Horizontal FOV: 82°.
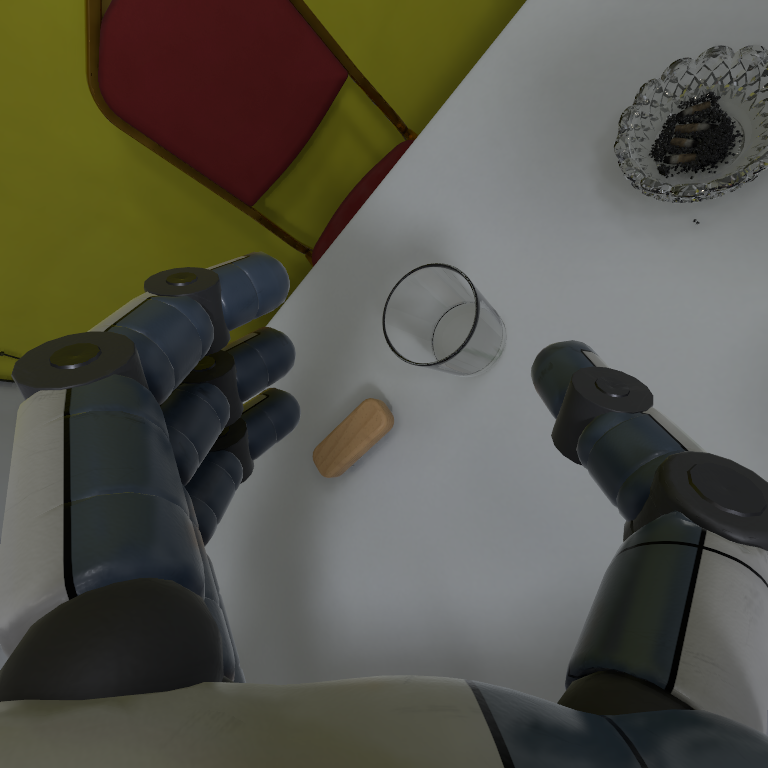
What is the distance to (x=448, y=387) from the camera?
1.366 ft

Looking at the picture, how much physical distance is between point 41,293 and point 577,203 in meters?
1.161

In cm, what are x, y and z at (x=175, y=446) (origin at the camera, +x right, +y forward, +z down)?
(-4.4, 9.3, 1.3)

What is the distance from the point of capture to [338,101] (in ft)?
3.473

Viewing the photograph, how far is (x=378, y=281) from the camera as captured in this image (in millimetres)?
474

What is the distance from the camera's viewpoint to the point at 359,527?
17.55 inches

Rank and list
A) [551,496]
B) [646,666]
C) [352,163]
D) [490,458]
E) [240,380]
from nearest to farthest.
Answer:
[646,666], [240,380], [551,496], [490,458], [352,163]

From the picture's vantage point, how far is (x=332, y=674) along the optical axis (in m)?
0.440

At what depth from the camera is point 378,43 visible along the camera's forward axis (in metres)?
1.006

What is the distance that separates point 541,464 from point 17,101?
101.7 centimetres

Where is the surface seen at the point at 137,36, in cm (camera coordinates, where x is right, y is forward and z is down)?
(-38.2, 68.3, -53.8)

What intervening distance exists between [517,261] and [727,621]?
0.373m

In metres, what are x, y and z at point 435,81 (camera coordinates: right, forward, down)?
(0.135, 1.158, -0.795)

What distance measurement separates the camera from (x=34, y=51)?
28.42 inches

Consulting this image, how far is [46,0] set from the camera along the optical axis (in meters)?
0.687

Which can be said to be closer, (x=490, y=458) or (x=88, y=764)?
(x=88, y=764)

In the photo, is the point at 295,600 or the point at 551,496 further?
the point at 295,600

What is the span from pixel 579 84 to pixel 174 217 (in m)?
0.959

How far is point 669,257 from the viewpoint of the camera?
0.337 m

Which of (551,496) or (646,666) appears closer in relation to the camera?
(646,666)

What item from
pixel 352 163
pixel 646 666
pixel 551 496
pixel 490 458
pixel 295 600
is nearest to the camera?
pixel 646 666

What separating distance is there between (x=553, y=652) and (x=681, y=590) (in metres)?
0.340

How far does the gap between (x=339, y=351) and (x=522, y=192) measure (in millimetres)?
240
